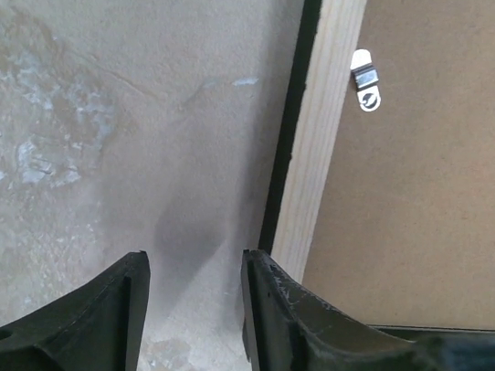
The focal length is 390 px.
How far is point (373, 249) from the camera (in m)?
0.178
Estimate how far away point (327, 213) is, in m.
0.170
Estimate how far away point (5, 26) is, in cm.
13.5
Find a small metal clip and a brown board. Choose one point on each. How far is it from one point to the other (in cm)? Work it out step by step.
Small metal clip: at (363, 70), depth ≈ 15.0 cm
Brown board: at (455, 246), depth ≈ 17.8 cm
Difference in the image plane ≈ 8.8 cm
Depth difference = 17.8 - 15.0 = 2.8 cm
Straight-line distance = √(difference in the image plane² + depth difference²) = √(8.8² + 2.8²) = 9.2 cm
